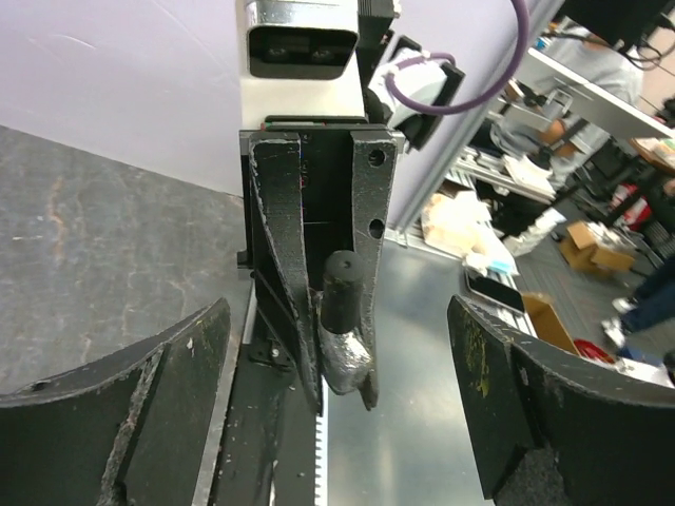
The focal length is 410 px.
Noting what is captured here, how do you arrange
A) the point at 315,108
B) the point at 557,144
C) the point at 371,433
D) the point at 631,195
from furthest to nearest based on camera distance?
the point at 631,195 → the point at 557,144 → the point at 371,433 → the point at 315,108

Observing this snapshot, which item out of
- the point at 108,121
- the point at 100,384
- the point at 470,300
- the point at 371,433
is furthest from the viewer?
the point at 470,300

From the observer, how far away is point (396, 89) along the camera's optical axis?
384mm

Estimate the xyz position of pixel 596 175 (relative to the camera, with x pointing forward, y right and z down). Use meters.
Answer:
(3.830, 2.364, -0.738)

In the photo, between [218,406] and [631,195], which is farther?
[631,195]

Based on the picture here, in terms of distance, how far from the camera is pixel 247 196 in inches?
7.81

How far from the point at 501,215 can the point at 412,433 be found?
117.0 centimetres

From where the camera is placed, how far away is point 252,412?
519mm

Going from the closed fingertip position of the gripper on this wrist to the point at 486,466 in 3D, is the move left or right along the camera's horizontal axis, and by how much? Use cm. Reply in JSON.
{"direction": "right", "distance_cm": 4.0}

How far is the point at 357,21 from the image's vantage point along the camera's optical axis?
150mm

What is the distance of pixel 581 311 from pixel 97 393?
2963 mm

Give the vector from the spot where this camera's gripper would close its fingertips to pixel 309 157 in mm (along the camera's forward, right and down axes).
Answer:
(42, -14, -63)

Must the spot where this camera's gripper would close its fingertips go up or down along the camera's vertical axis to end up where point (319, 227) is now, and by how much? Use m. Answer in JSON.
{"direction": "up", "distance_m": 0.033}

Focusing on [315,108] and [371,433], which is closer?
[315,108]

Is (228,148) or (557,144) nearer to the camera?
(228,148)

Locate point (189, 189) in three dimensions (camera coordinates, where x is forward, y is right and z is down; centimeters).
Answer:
(76.1, -28.5, -12.0)

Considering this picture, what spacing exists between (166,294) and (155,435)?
1.778 feet

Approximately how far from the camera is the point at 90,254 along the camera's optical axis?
0.584 meters

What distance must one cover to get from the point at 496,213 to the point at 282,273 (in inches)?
59.14

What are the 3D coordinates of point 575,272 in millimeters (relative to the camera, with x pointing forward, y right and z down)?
(2931, 1654, 129)

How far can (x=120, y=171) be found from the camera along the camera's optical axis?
0.722 meters

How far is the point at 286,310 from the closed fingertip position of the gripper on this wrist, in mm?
58

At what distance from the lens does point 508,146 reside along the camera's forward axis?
145.6 centimetres

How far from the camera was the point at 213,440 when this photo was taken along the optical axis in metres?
0.480

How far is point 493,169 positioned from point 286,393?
1.097m

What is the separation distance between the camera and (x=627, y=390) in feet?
0.225

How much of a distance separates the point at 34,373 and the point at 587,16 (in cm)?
101.2
